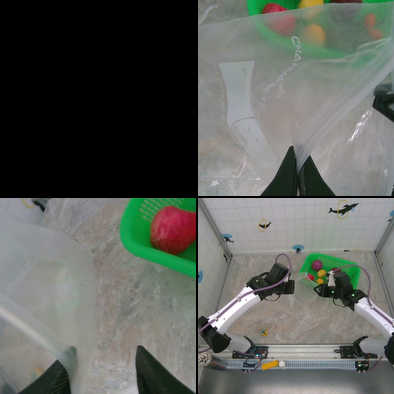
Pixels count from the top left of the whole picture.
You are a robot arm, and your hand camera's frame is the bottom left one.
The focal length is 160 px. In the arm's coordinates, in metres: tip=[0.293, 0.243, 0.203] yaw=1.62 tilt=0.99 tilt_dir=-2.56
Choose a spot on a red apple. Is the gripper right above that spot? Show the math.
Red apple: at (176, 229)
Where the gripper would land: (183, 354)
Gap right in the picture ~ 0.033 m (measured parallel to the ground, though from here the point appears left of the landing spot)
Gap up in the picture ~ 0.167 m
Picture right, in the arm's axes = (cos(yaw), sin(yaw)) = (cos(1.62), sin(1.62)) = (-0.049, 0.999)
Picture up, in the arm's axes = (-sin(yaw), cos(yaw)) = (-0.999, -0.049)
Move = gap right * picture right + gap up * picture up = 0.033 * (-0.049, 0.999) + 0.167 * (-0.999, -0.049) = (-0.168, 0.025) m
New position = tip + move = (0.293, 0.243) + (-0.168, 0.025) = (0.125, 0.268) m
Length of the move = sqrt((-0.168)**2 + 0.025**2) = 0.170 m
Lined up (within 0.02 m)? 0.170 >= 0.02, so no
